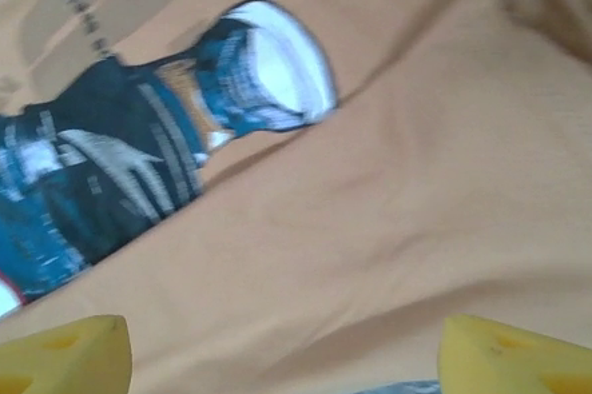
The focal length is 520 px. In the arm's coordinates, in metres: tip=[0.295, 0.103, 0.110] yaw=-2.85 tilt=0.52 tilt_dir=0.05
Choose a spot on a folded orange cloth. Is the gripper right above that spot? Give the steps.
Folded orange cloth: pixel (410, 214)
Where the gripper would land: (423, 168)
Offset right in the picture ≈ -0.002 m
Offset up in the picture ≈ -0.017 m
Picture right, in the arm's axes = (cos(yaw), sin(yaw)) = (cos(-2.85), sin(-2.85)) = (-0.958, -0.287)
Picture up, in the arm's axes = (-sin(yaw), cos(yaw)) = (0.287, -0.958)
Move = offset right * picture right + offset up * picture up = -0.002 * (-0.958, -0.287) + (-0.017) * (0.287, -0.958) = (-0.003, 0.017) m
New position = tip + move = (0.295, 0.103) + (-0.003, 0.017) = (0.292, 0.120) m
Length of the move = sqrt((-0.003)^2 + 0.017^2) = 0.017 m
Lined up (within 0.02 m)? 0.017 < 0.02, so yes
